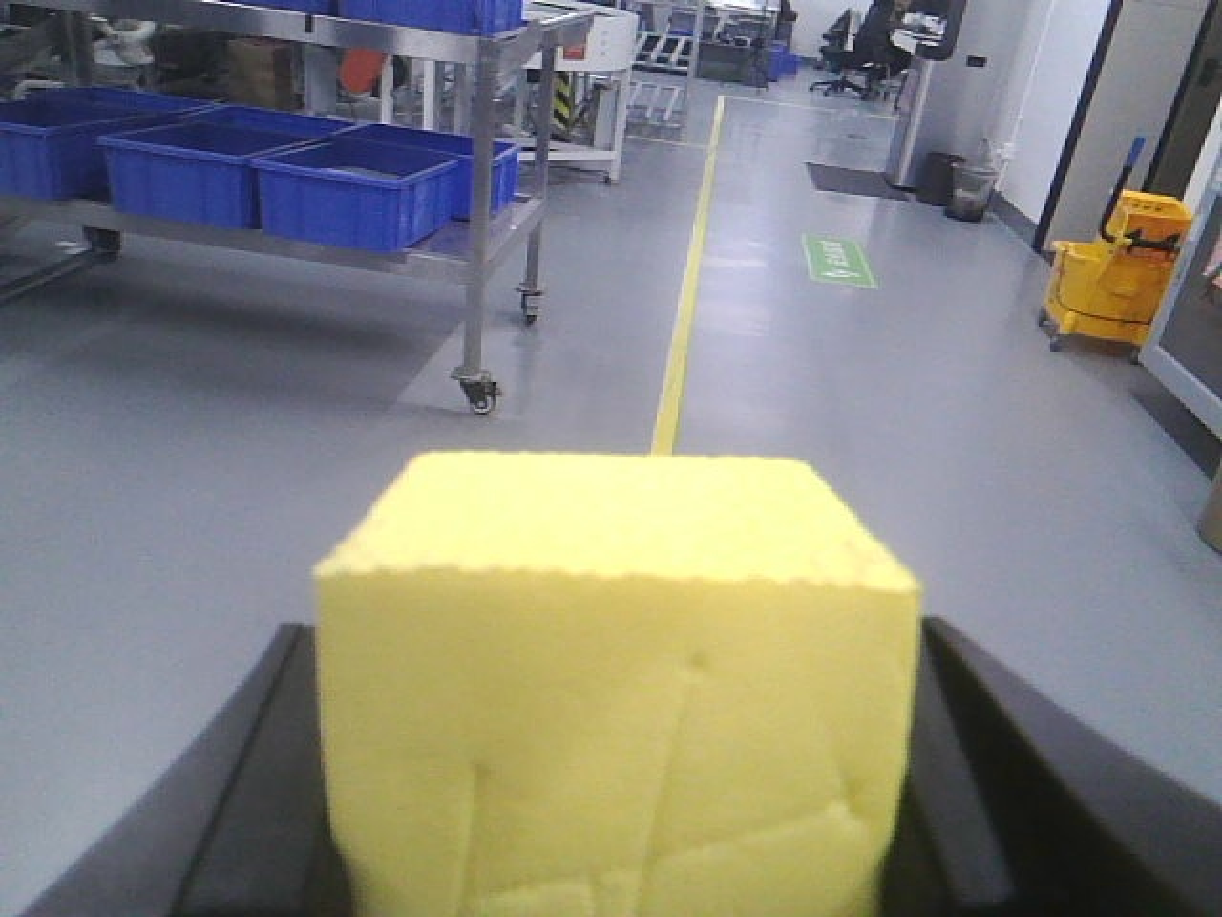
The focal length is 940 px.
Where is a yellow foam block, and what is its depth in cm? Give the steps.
Position in the image: (611, 690)
Opposite edges: (317, 683), (913, 683)
Span in the image = 913 - 317 = 596 px
True span ~ 5.0 cm
Depth = focal length * true span / span in the image = 940 * 5.0 / 596 = 7.9 cm
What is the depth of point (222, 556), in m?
1.727
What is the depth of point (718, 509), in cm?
8.9
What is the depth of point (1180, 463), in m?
2.521
